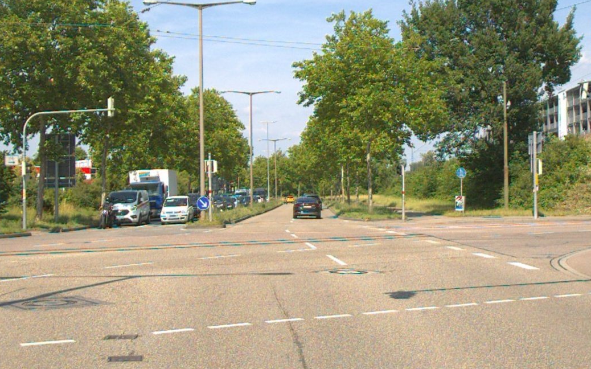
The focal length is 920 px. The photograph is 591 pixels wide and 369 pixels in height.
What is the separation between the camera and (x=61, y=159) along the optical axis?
160ft

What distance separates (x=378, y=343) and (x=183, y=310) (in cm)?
334

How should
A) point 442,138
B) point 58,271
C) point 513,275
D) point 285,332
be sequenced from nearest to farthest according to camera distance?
1. point 285,332
2. point 513,275
3. point 58,271
4. point 442,138

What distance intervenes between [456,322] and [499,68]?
182 ft

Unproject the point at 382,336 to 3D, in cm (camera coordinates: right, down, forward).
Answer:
(89, 149, 941)

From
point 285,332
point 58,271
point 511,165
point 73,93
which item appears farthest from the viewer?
point 511,165

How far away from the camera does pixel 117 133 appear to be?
6656 cm

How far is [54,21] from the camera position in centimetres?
4651

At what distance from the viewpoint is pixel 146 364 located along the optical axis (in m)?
8.05

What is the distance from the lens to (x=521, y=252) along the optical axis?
21.7 m

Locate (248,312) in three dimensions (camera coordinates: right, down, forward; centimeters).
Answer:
(-57, 149, 1122)

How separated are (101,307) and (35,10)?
38.5m

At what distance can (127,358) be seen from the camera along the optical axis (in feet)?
27.8

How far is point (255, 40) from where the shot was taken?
27.3 metres

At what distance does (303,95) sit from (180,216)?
13415 millimetres

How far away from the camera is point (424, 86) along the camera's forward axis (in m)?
58.5

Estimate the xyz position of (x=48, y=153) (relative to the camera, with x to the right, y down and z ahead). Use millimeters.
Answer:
(-12837, -1551, 48404)

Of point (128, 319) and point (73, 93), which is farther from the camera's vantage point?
point (73, 93)

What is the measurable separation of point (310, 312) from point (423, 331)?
188 cm

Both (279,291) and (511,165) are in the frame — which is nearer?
(279,291)

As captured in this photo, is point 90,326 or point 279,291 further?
point 279,291

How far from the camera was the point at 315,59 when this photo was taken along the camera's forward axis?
59.6 metres

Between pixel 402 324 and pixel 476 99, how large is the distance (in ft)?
180
